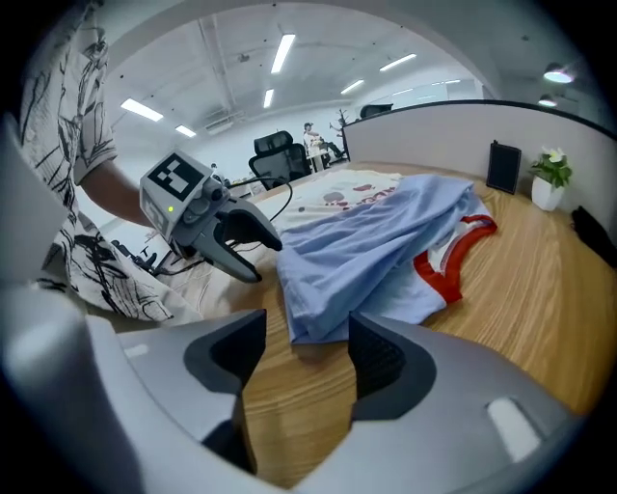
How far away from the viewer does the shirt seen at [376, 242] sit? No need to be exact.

It's 0.19 m away.

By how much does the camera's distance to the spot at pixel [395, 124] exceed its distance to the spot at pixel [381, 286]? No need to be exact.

About 0.36 m further away.

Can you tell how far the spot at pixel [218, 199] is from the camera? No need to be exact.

Looks like 0.18 m.

